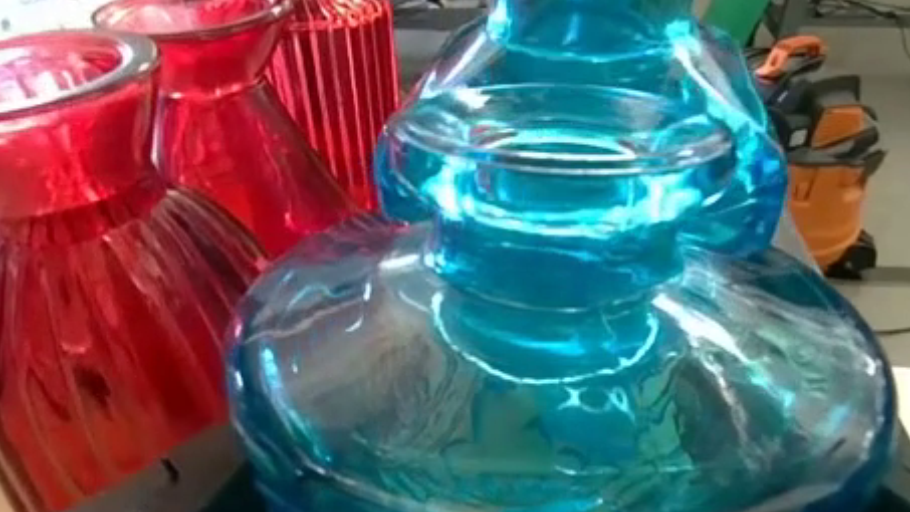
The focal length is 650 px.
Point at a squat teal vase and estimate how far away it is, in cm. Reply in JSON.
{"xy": [563, 390], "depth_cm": 6.6}
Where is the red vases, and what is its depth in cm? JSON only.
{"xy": [39, 272], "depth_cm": 9.3}
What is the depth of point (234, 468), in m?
0.072
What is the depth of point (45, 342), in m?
0.096
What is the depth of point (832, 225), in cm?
161.4
